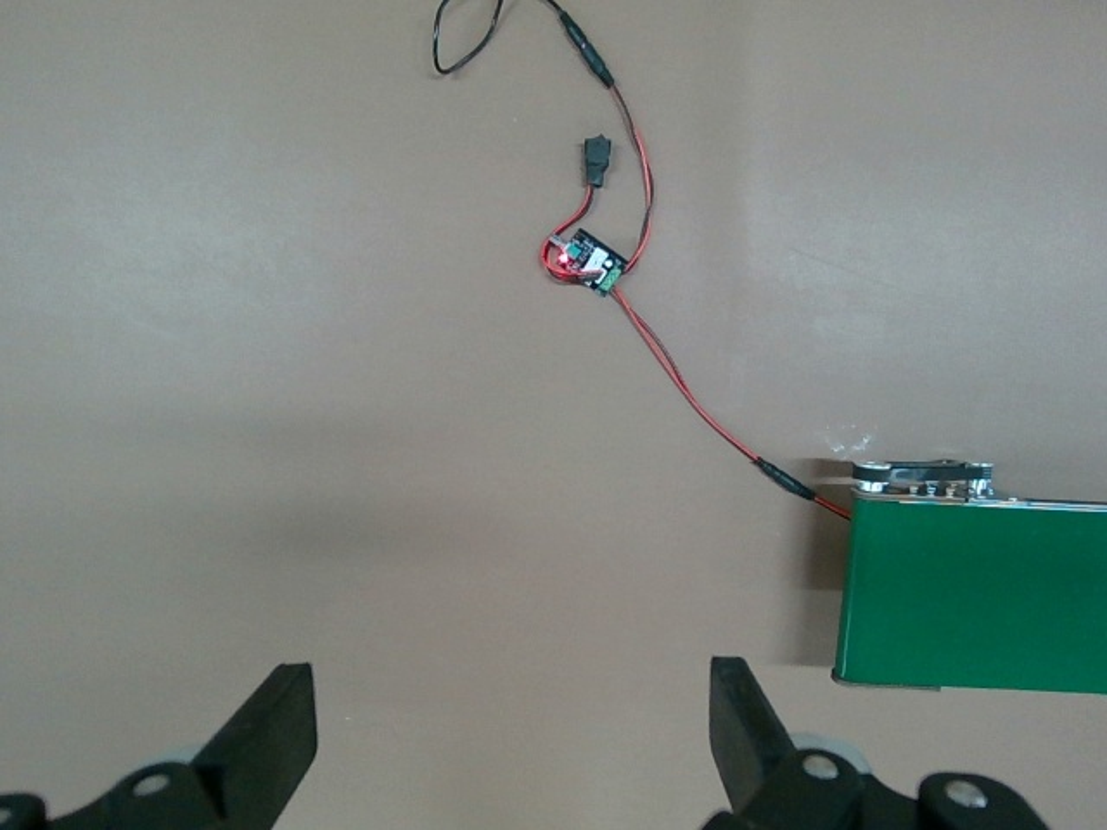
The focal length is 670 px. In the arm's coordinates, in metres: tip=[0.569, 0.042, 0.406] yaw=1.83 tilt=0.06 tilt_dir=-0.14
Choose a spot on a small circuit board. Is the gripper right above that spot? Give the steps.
Small circuit board: pixel (601, 267)
Going straight down, the gripper lands at: (558, 426)
Gap right in the picture ≈ 0.038 m
Gap up in the picture ≈ 0.132 m
Picture right, in the arm's axes = (cos(yaw), sin(yaw)) = (cos(1.83), sin(1.83)) = (-0.256, 0.967)
Picture up, in the arm's axes = (-sin(yaw), cos(yaw)) = (-0.967, -0.256)
Move = gap right * picture right + gap up * picture up = 0.038 * (-0.256, 0.967) + 0.132 * (-0.967, -0.256) = (-0.137, 0.003) m
Goal = tip + move = (0.569, 0.042) + (-0.137, 0.003) = (0.432, 0.045) m
Length of the move = sqrt((-0.137)^2 + 0.003^2) = 0.137 m
Lined up (within 0.02 m)? 0.137 >= 0.02, so no
